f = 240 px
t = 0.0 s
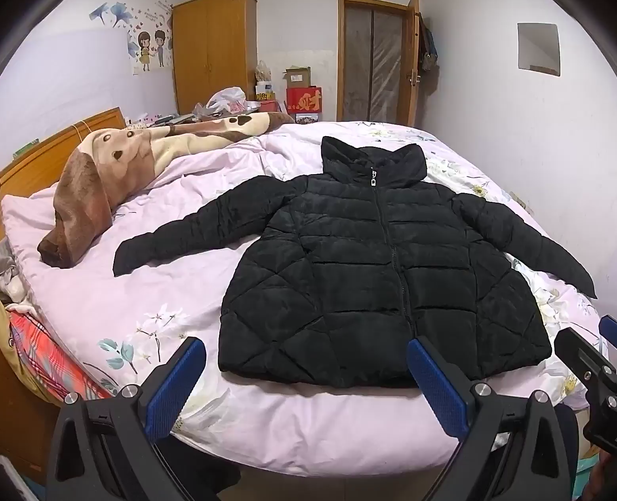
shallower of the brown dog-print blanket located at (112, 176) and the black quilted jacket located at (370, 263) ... the black quilted jacket
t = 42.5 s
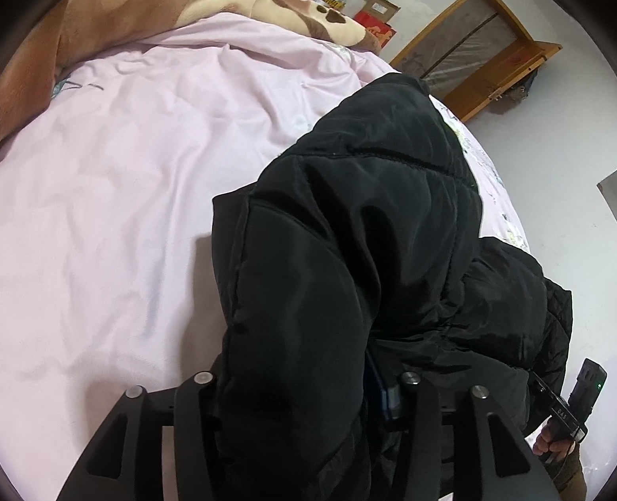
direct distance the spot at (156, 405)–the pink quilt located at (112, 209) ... 162 millimeters
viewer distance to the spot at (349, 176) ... 84 millimeters
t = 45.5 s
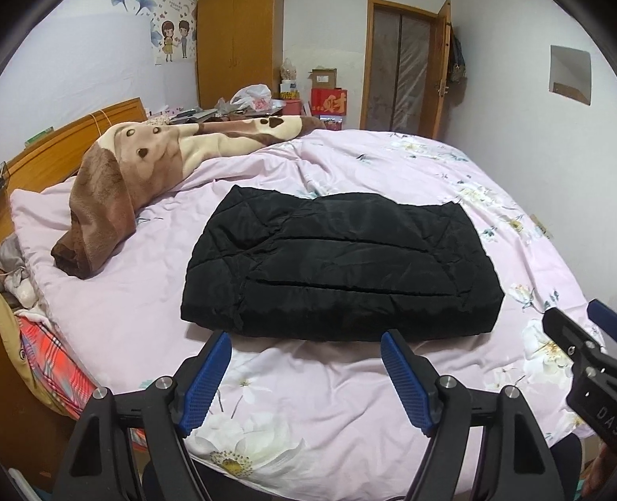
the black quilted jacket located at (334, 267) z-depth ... 322 millimeters
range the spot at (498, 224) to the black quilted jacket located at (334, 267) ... 578 millimeters
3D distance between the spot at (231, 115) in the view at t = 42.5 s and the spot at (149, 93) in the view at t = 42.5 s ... 117 millimeters
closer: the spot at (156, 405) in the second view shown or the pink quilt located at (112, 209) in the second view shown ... the spot at (156, 405) in the second view shown
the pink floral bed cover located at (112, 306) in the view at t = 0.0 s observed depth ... 328 millimeters
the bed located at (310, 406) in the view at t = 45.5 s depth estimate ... 261 millimeters
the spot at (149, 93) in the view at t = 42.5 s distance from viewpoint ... 202 millimeters
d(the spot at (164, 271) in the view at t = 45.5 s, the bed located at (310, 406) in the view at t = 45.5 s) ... 396 millimeters
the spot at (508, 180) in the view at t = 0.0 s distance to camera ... 1167 millimeters
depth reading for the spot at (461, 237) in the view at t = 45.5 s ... 362 millimeters
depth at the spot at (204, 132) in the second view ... 214 millimeters
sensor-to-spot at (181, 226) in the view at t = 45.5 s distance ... 581 millimeters
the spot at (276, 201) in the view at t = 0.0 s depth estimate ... 505 millimeters
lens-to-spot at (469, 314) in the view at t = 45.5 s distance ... 287 millimeters
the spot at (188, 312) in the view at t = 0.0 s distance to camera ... 328 millimeters
